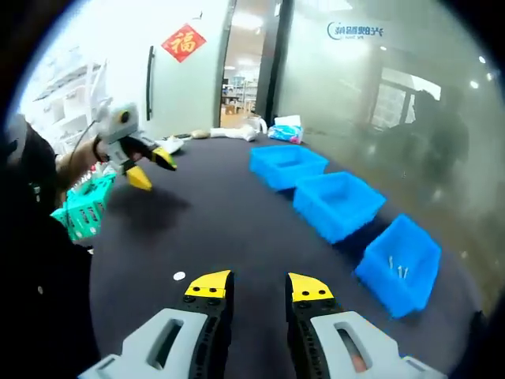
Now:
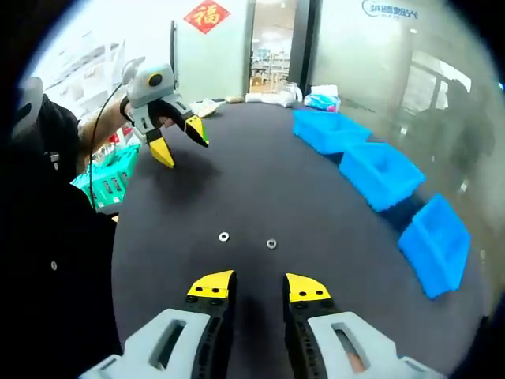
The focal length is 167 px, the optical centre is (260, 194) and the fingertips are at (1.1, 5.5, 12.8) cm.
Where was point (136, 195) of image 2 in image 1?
[112, 223]
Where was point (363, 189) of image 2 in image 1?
[316, 223]
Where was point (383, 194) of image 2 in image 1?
[336, 227]
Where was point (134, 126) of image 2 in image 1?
[109, 159]
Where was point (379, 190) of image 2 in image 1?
[332, 224]
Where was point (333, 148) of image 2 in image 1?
[286, 184]
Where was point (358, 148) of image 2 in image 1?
[310, 183]
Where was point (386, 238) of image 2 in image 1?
[341, 269]
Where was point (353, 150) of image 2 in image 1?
[304, 186]
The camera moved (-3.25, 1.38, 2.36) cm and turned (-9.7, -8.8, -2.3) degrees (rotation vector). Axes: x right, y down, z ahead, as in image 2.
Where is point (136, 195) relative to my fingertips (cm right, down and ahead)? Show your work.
Same point in image 1: (112, 223)
Lens distortion: too large to triangulate
Depth by eye ≈ 19.7 cm
Right of the camera ≈ -18.1 cm
Down from the camera ≈ 0.2 cm
Offset = (right, down, depth) − fingertips = (-18.1, 0.2, 19.7) − (1.1, 5.5, 12.8) = (-19.2, -5.3, 6.9) cm
Is that point where the fingertips would close? no
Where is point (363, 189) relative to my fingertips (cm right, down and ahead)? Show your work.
Same point in image 1: (316, 223)
Lens distortion: too large to triangulate
Depth by eye ≈ 22.2 cm
Right of the camera ≈ 15.9 cm
Down from the camera ≈ -0.8 cm
Offset = (right, down, depth) − fingertips = (15.9, -0.8, 22.2) − (1.1, 5.5, 12.8) = (14.8, -6.3, 9.4) cm
Is that point where the fingertips would close? no
